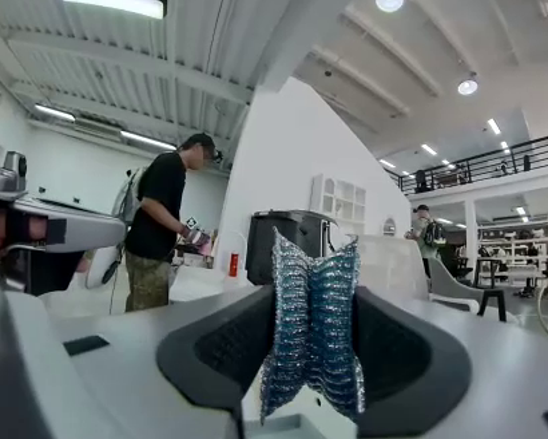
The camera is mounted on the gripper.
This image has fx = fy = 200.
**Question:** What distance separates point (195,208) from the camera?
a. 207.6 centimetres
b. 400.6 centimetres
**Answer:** b.

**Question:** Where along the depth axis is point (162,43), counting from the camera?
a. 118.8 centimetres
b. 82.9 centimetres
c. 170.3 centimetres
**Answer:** c.

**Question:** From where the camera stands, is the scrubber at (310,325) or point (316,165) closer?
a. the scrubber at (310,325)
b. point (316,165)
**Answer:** a.

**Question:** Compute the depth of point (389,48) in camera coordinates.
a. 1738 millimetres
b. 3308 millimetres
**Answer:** b.

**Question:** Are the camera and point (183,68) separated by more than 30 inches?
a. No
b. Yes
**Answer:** b.

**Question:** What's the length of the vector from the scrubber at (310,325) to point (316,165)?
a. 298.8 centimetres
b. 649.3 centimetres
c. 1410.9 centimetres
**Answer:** a.

